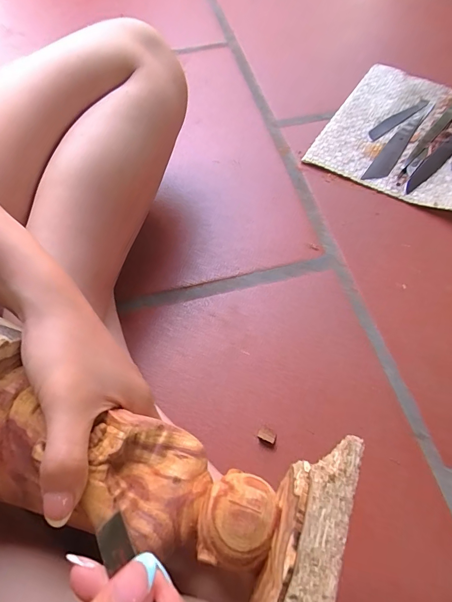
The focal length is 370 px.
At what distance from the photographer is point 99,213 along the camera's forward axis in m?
0.33

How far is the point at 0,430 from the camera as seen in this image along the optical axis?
188 millimetres

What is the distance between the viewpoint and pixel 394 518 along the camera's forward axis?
12.83 inches

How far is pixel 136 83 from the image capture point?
0.35m

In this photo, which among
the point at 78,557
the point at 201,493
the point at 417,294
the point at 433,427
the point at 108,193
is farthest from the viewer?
the point at 417,294

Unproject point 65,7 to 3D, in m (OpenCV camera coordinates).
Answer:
(-0.379, -0.692, 0.874)

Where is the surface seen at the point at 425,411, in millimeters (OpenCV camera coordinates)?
(201, 111, 373)

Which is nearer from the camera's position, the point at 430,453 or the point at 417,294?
the point at 430,453

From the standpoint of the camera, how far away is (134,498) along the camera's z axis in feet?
0.61

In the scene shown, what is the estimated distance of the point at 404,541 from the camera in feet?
1.04

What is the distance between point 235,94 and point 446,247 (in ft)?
1.40

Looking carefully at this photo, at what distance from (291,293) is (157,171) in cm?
20.0

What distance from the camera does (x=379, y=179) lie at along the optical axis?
529mm

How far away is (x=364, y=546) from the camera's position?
31.4 centimetres

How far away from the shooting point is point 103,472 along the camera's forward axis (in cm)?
18.3

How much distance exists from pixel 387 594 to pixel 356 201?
434 millimetres

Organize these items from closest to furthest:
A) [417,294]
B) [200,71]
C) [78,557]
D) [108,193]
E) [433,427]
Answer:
[78,557] → [108,193] → [433,427] → [417,294] → [200,71]

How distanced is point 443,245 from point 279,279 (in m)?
0.23

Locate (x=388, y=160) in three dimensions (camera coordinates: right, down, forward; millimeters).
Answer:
(240, -209, 549)

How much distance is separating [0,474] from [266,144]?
52.9cm

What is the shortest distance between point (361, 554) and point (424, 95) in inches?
28.15

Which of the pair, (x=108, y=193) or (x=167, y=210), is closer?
(x=108, y=193)
